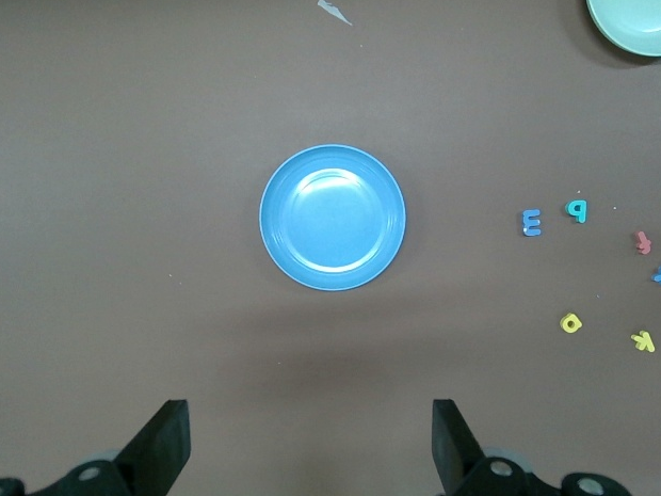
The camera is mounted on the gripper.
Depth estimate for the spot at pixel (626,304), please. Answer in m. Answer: about 0.588 m
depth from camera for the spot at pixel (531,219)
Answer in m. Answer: about 0.576 m
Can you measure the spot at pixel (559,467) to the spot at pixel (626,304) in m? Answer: about 0.266 m
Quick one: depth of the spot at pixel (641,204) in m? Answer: about 0.574 m
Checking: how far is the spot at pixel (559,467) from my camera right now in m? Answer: about 0.612 m
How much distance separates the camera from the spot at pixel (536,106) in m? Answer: about 0.565 m
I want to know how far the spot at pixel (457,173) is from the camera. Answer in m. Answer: about 0.575 m
